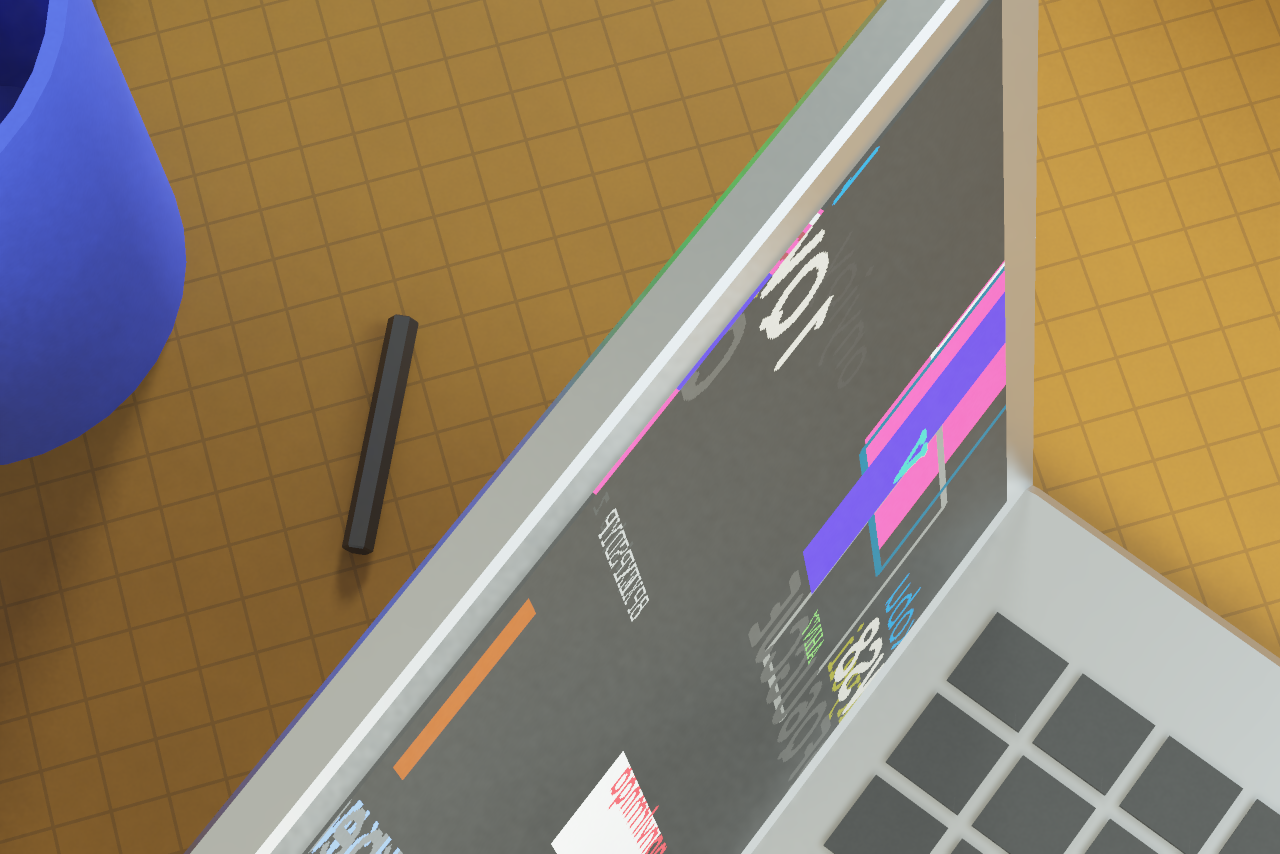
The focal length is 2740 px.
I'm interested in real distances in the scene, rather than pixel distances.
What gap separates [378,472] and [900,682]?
0.106 meters

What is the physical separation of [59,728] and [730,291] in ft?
0.760

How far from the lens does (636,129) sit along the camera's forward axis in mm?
548

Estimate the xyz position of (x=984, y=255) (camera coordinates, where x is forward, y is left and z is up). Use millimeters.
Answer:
(403, -51, 25)

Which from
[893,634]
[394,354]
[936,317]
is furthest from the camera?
[394,354]

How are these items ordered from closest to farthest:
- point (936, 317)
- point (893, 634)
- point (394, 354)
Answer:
1. point (936, 317)
2. point (893, 634)
3. point (394, 354)

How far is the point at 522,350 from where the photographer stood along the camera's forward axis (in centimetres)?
53.4

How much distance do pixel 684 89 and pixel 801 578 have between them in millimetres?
162

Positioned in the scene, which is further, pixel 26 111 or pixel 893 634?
pixel 893 634

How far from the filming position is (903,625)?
0.489 meters

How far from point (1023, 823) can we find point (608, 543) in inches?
7.06

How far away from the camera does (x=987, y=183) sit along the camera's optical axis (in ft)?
1.263

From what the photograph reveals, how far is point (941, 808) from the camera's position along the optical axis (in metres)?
0.493

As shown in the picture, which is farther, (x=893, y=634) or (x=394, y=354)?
(x=394, y=354)

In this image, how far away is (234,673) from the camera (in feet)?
1.686

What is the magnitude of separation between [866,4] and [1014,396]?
12.2 centimetres

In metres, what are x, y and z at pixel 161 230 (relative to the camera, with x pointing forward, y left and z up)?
(0.514, 0.090, 0.037)

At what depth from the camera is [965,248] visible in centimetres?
39.3

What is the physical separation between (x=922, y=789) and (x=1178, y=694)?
50mm

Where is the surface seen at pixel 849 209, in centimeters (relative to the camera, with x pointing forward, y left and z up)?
(34.3, -2.6, 2.7)

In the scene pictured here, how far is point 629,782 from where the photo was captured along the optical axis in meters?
0.401

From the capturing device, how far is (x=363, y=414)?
530 millimetres
